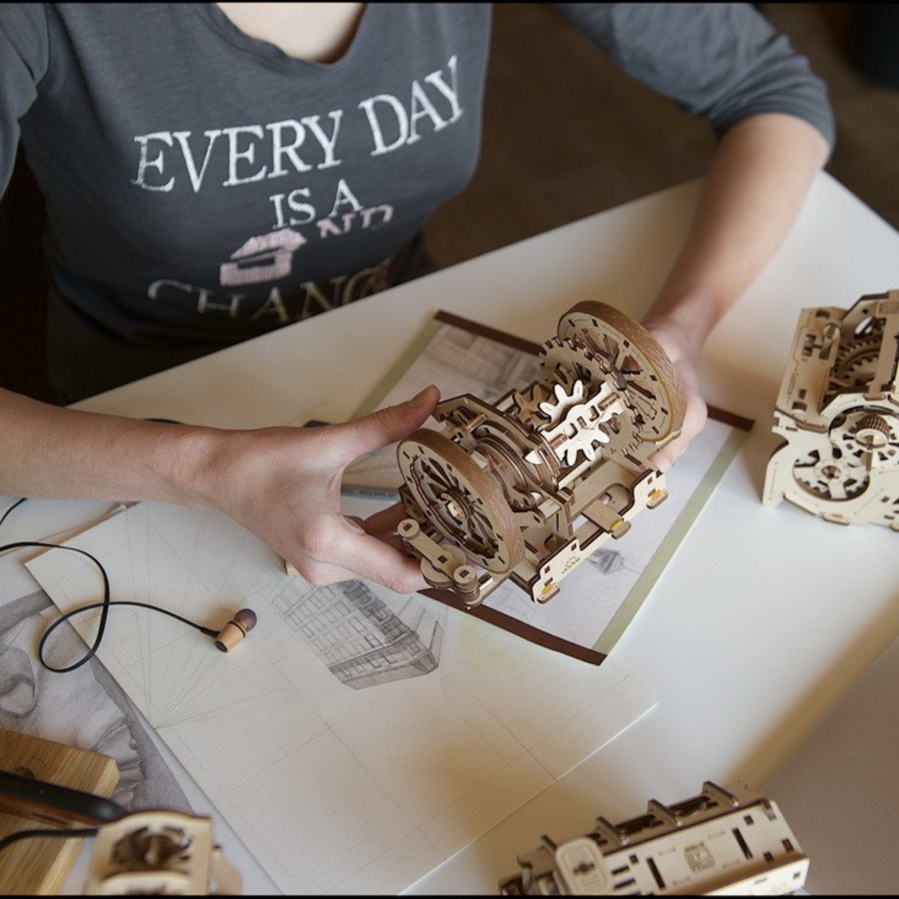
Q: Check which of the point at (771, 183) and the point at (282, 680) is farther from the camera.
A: Of the point at (771, 183) and the point at (282, 680), the more remote from the camera is the point at (771, 183).
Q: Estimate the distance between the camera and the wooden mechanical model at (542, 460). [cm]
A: By my estimate, the wooden mechanical model at (542, 460) is 81.4 centimeters from the camera.
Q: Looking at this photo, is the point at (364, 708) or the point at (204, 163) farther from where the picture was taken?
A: Checking the point at (364, 708) against the point at (204, 163), the farther from the camera turns out to be the point at (204, 163).
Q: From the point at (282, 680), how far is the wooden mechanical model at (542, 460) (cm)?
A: The Euclidean distance from the point at (282, 680) to the wooden mechanical model at (542, 460) measures 19.6 centimeters.
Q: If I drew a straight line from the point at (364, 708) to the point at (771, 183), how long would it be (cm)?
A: In the real scene, the point at (364, 708) and the point at (771, 183) are separated by 48.7 centimeters, point to point.
